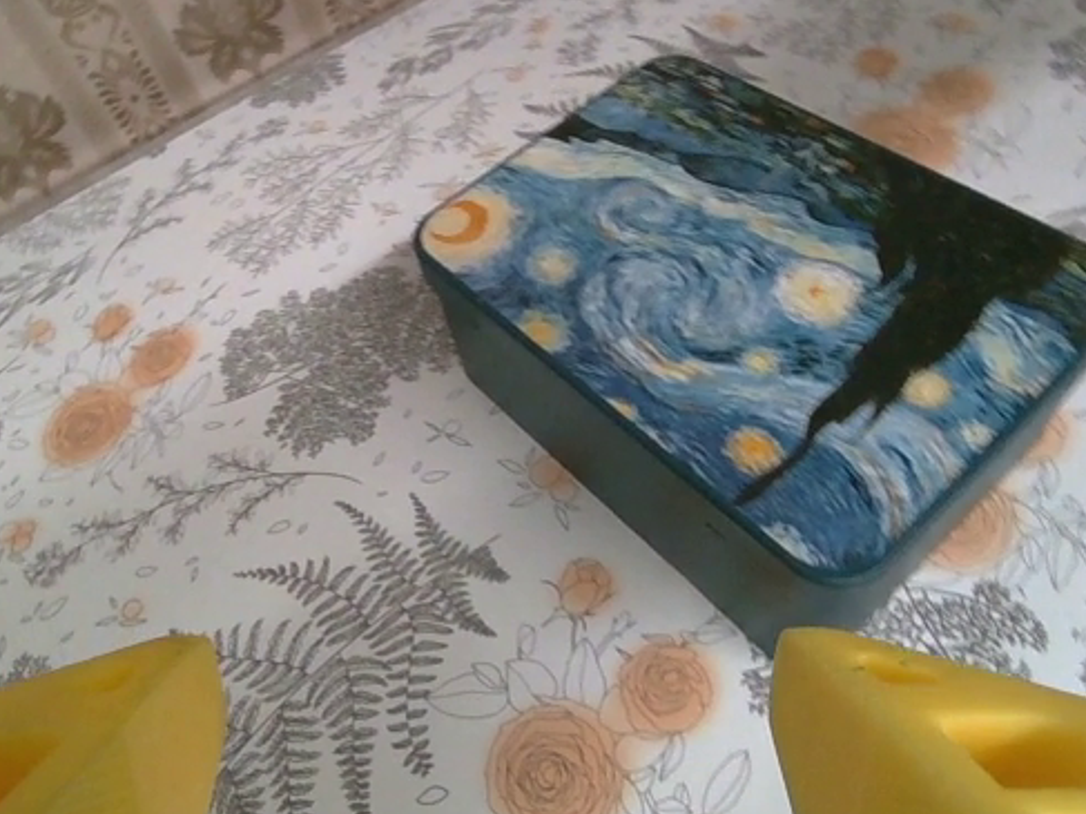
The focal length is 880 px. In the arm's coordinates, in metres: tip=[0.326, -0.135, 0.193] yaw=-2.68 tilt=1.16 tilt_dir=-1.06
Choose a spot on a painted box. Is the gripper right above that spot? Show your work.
Painted box: at (772, 344)
Spot straight below the gripper: below the image
Offset right in the image ≈ 0.068 m
Offset up in the image ≈ 0.124 m
Image right, in the arm's axes = (cos(yaw), sin(yaw)) = (cos(-2.68), sin(-2.68)) = (-0.895, -0.445)
Image up, in the arm's axes = (-sin(yaw), cos(yaw)) = (0.445, -0.895)
Move = offset right · image right + offset up · image up = 0.068 · (-0.895, -0.445) + 0.124 · (0.445, -0.895) = (-0.006, -0.141) m
New position = tip + move = (0.326, -0.135) + (-0.006, -0.141) = (0.320, -0.276) m
Length of the move = √((-0.006)² + (-0.141)²) = 0.141 m
Lined up (within 0.02 m)? 0.141 ≥ 0.02, so no
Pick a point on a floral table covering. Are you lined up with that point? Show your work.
Floral table covering: at (90, 262)
Spot straight below the gripper: below the image
Offset right in the image ≈ -0.219 m
Offset up in the image ≈ 0.280 m
Image right, in the arm's axes = (cos(yaw), sin(yaw)) = (cos(-2.68), sin(-2.68)) = (-0.895, -0.445)
Image up, in the arm's axes = (-sin(yaw), cos(yaw)) = (0.445, -0.895)
Move = offset right · image right + offset up · image up = -0.219 · (-0.895, -0.445) + 0.280 · (0.445, -0.895) = (0.321, -0.153) m
New position = tip + move = (0.326, -0.135) + (0.321, -0.153) = (0.647, -0.288) m
Length of the move = √(0.321² + (-0.153)²) = 0.356 m
Lined up (within 0.02 m)? 0.356 ≥ 0.02, so no
